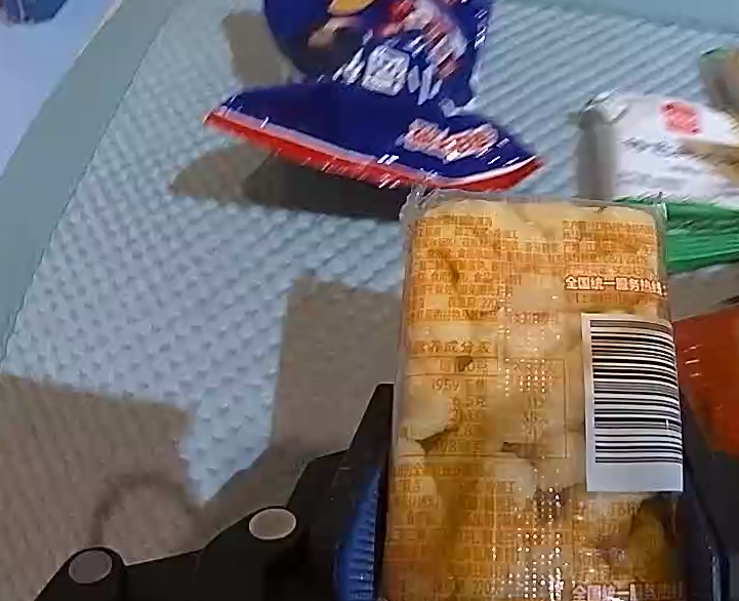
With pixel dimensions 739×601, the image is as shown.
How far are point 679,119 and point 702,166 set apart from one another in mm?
22

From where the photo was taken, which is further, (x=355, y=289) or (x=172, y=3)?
(x=172, y=3)

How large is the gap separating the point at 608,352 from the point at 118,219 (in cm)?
15.5

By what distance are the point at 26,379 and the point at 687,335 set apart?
178mm

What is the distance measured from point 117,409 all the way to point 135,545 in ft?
0.118

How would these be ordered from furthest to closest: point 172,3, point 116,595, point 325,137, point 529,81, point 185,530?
point 172,3, point 529,81, point 325,137, point 185,530, point 116,595

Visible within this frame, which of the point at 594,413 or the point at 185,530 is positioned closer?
the point at 594,413

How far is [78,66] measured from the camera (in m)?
0.232

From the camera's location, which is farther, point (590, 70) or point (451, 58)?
point (590, 70)

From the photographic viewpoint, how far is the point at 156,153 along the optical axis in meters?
0.205

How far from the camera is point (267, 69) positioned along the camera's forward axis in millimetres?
224

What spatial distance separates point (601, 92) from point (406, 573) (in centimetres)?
19.5

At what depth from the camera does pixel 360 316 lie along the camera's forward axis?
0.560 ft

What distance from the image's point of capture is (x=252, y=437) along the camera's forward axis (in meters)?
0.153

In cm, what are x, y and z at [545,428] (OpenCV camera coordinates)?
(2.6, 2.0, 9.1)

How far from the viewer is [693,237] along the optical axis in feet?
0.545

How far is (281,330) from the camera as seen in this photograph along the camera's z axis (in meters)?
0.169

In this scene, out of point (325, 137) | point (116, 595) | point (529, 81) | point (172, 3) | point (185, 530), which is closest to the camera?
point (116, 595)

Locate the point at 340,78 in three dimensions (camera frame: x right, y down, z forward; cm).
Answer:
(-0.9, -5.8, 16.1)

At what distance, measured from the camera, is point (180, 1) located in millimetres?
250

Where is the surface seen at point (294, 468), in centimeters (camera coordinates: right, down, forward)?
(-1.9, 4.0, 14.9)

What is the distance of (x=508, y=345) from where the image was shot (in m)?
0.099

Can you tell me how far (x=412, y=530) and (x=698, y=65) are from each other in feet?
0.760
